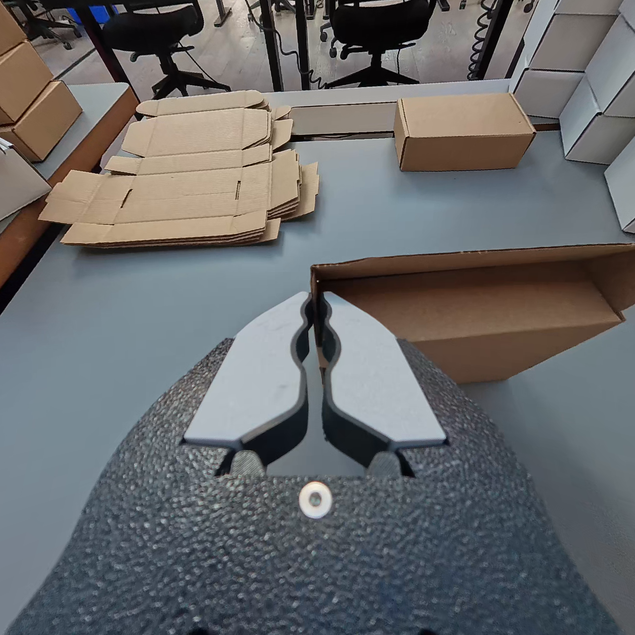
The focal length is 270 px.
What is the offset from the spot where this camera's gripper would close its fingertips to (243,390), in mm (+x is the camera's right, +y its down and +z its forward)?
(-20, 31, -68)

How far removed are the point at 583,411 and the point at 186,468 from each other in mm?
278

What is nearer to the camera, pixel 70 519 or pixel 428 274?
pixel 428 274

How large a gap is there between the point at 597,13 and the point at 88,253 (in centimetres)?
66.4

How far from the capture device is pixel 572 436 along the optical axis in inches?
7.74

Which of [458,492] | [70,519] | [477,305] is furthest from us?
[70,519]

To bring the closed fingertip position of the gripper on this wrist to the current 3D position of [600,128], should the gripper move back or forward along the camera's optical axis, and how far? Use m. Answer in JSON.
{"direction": "forward", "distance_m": 0.174}

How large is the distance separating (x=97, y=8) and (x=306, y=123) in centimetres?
417.5

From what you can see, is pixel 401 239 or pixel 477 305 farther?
pixel 401 239

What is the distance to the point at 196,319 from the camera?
267 mm

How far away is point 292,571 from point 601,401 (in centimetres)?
28.1

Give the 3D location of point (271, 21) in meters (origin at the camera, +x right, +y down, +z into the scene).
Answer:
(-0.244, -1.577, 1.420)

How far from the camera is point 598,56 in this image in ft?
1.066

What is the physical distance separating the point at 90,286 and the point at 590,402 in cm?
48.3

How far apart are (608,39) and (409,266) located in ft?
1.513

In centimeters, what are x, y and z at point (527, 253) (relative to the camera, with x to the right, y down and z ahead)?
(9.9, -3.0, 12.6)

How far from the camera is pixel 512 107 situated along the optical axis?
13.68 inches

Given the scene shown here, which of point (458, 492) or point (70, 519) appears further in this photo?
point (70, 519)

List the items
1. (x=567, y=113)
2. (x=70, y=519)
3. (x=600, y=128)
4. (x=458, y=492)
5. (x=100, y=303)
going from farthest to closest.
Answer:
(x=567, y=113) → (x=600, y=128) → (x=100, y=303) → (x=70, y=519) → (x=458, y=492)

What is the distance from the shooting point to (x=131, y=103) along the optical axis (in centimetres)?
49.8

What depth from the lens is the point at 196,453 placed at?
0.198 ft

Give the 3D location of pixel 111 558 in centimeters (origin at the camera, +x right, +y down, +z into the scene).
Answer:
(-3.2, 3.8, 4.2)

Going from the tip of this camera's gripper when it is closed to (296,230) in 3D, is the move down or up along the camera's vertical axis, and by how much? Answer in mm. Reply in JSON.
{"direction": "up", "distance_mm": 94}

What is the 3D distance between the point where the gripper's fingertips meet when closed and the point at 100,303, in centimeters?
27.1

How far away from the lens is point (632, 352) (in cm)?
22.4

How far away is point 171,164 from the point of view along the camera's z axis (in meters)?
0.383

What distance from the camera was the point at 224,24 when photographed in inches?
117.04
